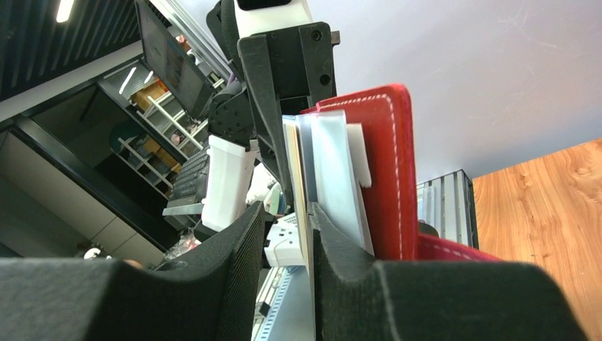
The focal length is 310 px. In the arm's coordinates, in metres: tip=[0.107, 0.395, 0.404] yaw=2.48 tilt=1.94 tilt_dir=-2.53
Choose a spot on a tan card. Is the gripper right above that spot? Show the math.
Tan card: pixel (302, 185)
Where the gripper would land: below the image
Error right in the image ≈ 0.012 m
Error up in the image ≈ 0.007 m
Image right, in the arm's axes = (cos(yaw), sin(yaw)) = (cos(2.48), sin(2.48)) = (-0.789, 0.614)
Image up, in the arm's axes = (-sin(yaw), cos(yaw)) = (-0.614, -0.789)
Move = error right × image right + error up × image up = 0.012 × (-0.789, 0.614) + 0.007 × (-0.614, -0.789) = (-0.014, 0.002) m
Target = tip + move = (0.107, 0.395) + (-0.014, 0.002) = (0.093, 0.397) m
Length of the move = √((-0.014)² + 0.002²) = 0.014 m
Lined up (within 0.02 m)? 0.014 < 0.02, so yes
